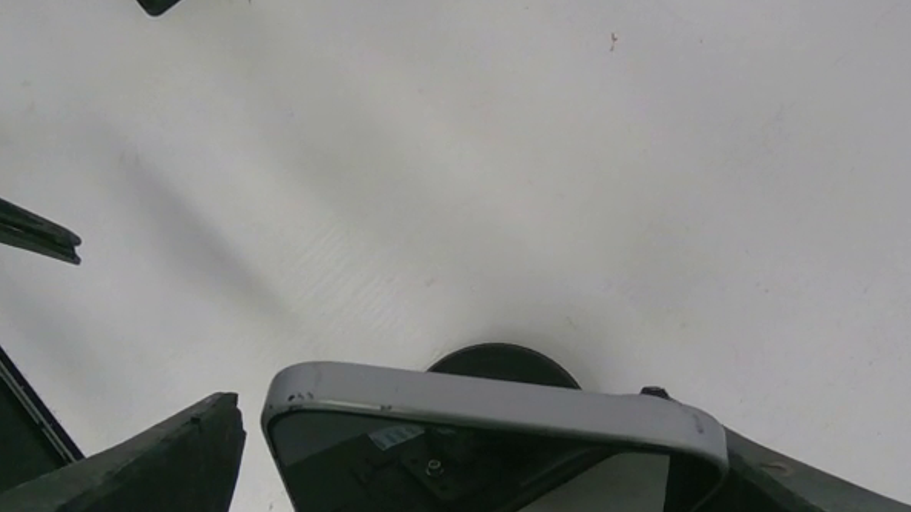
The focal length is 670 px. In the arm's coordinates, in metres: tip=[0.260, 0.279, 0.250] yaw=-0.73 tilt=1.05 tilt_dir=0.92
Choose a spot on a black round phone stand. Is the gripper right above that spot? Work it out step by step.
Black round phone stand: at (503, 362)
Where the gripper would land: (437, 404)
Error right in the image ≈ 0.005 m
Error up in the image ≈ 0.035 m
Image right, in the arm's axes = (cos(yaw), sin(yaw)) = (cos(-0.73), sin(-0.73)) = (0.745, -0.667)
Image up, in the arm's axes = (-sin(yaw), cos(yaw)) = (0.667, 0.745)
Move = error right × image right + error up × image up = 0.005 × (0.745, -0.667) + 0.035 × (0.667, 0.745) = (0.027, 0.023) m
New position = tip + move = (0.260, 0.279) + (0.027, 0.023) = (0.287, 0.302) m
Distance to move = √(0.027² + 0.023²) = 0.035 m
Lined up (within 0.02 m)? 0.035 ≥ 0.02, so no
